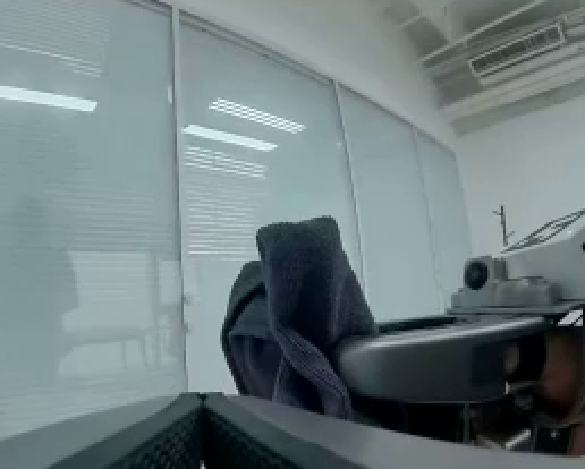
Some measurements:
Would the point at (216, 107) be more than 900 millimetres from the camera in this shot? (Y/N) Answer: Y
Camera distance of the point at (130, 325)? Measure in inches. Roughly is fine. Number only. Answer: 36
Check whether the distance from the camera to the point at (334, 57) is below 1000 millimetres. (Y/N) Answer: N
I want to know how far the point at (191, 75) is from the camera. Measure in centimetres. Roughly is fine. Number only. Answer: 120
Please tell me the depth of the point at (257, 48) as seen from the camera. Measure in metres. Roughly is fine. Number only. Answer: 1.50
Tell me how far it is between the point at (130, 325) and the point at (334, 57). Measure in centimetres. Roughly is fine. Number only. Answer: 186
